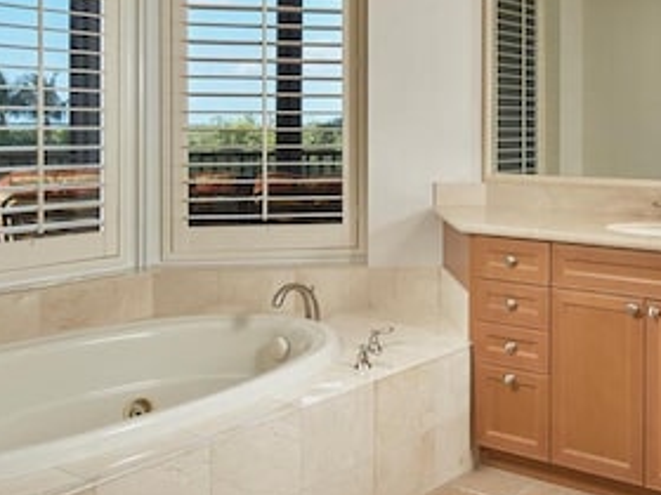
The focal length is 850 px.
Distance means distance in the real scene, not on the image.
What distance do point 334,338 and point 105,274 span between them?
1016 mm

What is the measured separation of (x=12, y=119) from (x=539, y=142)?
1938mm

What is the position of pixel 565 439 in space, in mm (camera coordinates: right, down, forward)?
(803, 655, 2876)

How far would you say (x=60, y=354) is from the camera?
3092mm

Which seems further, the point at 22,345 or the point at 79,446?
the point at 22,345

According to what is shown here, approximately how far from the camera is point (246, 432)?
7.63ft

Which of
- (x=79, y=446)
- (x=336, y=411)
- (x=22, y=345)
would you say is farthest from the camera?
(x=22, y=345)

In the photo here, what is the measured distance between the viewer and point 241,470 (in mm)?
2319

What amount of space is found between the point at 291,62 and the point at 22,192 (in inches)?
42.9

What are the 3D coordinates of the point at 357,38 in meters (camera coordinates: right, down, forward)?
(0.11, -0.86, 3.47)

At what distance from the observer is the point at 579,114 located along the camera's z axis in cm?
327

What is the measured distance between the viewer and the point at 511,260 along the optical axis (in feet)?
9.68

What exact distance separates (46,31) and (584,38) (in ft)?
6.56

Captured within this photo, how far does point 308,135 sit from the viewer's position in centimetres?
352

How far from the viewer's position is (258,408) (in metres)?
2.42

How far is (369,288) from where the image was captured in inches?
138

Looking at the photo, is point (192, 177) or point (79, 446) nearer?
point (79, 446)

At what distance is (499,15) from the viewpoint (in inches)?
134

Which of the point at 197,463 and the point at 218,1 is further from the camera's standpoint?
the point at 218,1

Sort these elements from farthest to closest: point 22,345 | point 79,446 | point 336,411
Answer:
point 22,345 → point 336,411 → point 79,446

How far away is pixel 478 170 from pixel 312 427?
1.46 meters

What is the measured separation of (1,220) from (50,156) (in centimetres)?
28

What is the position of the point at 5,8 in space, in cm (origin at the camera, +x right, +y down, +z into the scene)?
(-108, -82, 305)
